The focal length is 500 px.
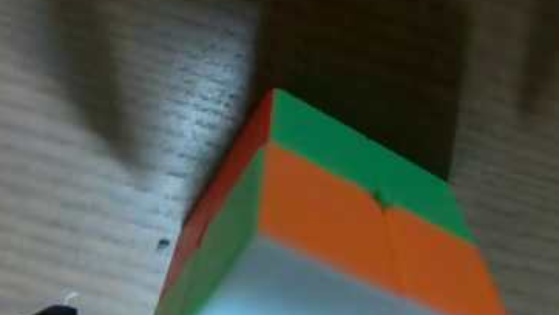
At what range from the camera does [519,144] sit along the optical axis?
0.379 feet

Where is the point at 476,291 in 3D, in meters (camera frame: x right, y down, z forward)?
(0.034, 0.023, 0.083)

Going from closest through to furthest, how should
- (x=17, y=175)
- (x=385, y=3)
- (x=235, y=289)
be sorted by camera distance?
(x=235, y=289), (x=385, y=3), (x=17, y=175)

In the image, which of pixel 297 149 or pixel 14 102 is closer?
pixel 297 149

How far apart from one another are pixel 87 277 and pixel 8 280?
0.022 metres

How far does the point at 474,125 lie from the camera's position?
0.114 meters

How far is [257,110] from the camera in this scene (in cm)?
11.1

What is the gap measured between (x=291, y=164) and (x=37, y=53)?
0.203ft

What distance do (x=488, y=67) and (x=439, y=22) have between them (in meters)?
0.016

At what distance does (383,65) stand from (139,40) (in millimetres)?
52

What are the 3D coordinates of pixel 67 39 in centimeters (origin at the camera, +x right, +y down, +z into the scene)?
(-4.4, -2.4, 10.6)

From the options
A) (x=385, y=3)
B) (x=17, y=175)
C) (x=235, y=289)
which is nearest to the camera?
(x=235, y=289)

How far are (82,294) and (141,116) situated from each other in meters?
0.060

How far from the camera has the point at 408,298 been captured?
0.238ft

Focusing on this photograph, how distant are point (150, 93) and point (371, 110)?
0.049 m

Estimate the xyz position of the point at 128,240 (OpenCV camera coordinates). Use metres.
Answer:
(-0.039, 0.021, 0.133)

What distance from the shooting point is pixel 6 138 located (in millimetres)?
118

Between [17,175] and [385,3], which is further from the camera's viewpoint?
[17,175]

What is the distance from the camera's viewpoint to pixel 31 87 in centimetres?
11.2

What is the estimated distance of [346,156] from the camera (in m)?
0.098

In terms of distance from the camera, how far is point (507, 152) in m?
0.117

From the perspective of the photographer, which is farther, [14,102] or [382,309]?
[14,102]

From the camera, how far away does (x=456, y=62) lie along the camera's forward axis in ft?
0.347
